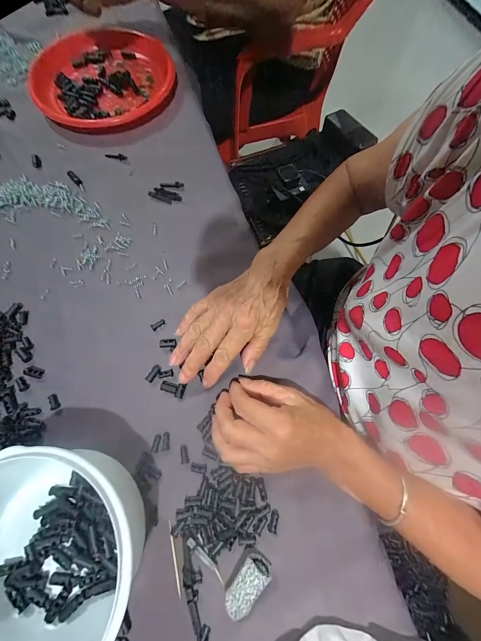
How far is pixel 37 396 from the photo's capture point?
0.286 m

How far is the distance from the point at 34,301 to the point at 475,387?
17.52 inches

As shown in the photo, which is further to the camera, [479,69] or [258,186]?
[258,186]

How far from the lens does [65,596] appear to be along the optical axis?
228 mm

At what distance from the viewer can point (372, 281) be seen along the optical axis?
28.8 cm

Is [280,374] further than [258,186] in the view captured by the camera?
No

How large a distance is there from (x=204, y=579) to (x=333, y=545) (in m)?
0.125

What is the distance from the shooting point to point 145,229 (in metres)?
0.350

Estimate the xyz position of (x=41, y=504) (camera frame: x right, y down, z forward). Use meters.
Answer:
(-0.194, 0.179, 0.250)

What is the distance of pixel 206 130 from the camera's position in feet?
1.347

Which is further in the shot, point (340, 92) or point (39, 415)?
point (340, 92)

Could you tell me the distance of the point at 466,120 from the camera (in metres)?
0.173

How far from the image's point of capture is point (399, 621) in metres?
0.233

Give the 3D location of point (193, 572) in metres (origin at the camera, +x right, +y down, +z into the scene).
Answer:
(-0.044, 0.235, 0.239)

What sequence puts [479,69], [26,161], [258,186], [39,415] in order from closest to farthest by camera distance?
1. [479,69]
2. [39,415]
3. [26,161]
4. [258,186]

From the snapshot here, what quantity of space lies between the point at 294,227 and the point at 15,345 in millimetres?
355

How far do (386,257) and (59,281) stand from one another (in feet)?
1.288

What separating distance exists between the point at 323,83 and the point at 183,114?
475 millimetres

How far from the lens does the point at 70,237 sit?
0.343m

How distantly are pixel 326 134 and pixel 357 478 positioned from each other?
0.671m

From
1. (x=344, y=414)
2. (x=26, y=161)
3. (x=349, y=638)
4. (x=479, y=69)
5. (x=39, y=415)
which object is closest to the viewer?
(x=479, y=69)

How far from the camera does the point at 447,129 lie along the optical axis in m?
0.186

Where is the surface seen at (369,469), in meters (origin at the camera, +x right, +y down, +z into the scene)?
(0.122, 0.141, 0.241)
